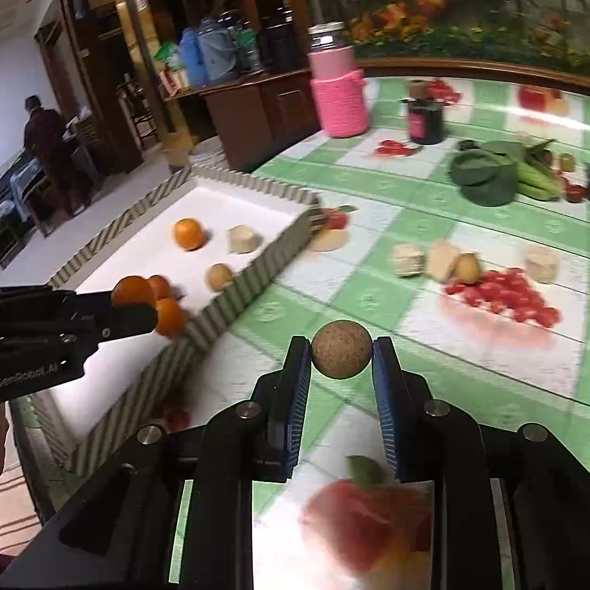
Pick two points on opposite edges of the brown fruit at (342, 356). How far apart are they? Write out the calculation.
True size: about 2.2 cm
Opposite edges: (342, 319), (342, 380)
Size in the image = 380 - 319 = 61 px
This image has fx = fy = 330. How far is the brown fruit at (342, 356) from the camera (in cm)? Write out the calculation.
Depth = focal length * true size / size in the image = 330 * 2.2 / 61 = 11.9 cm
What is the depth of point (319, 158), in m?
0.46
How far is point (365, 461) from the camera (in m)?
0.16
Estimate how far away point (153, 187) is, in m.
2.54
